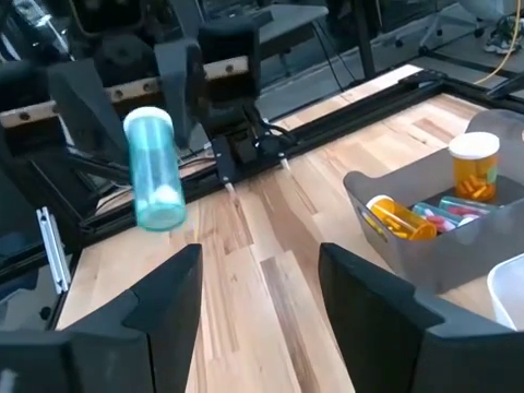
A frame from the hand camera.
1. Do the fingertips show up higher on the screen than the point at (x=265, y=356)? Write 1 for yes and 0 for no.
1.
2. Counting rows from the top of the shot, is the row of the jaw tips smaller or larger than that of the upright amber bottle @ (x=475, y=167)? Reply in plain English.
The row number is larger for the jaw tips.
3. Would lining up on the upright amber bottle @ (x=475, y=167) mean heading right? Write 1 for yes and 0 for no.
1
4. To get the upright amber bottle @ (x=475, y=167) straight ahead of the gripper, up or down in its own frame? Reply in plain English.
In the gripper's own frame, the vertical direction toward the upright amber bottle @ (x=475, y=167) is down.
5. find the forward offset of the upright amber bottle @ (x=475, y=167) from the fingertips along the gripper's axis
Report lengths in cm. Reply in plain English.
The gripper's remaining advance to be level with the upright amber bottle @ (x=475, y=167) is 27.0 centimetres.
